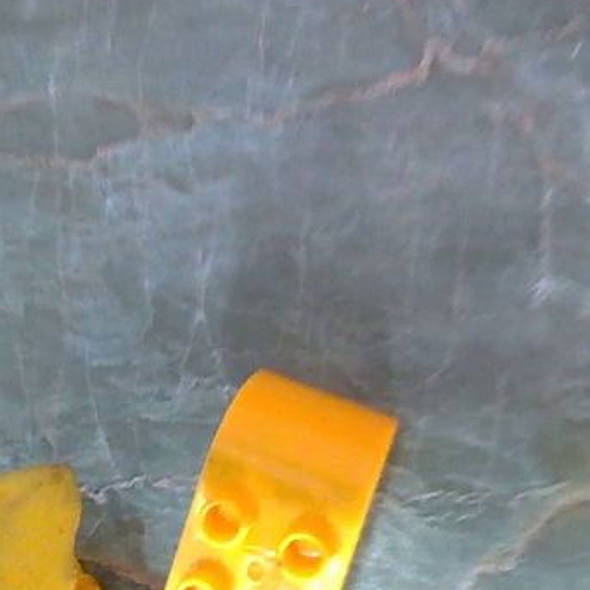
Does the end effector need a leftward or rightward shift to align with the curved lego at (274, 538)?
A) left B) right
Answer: A
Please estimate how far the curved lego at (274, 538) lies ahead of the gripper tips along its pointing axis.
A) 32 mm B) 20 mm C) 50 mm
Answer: B
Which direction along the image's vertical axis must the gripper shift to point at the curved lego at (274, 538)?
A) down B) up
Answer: A
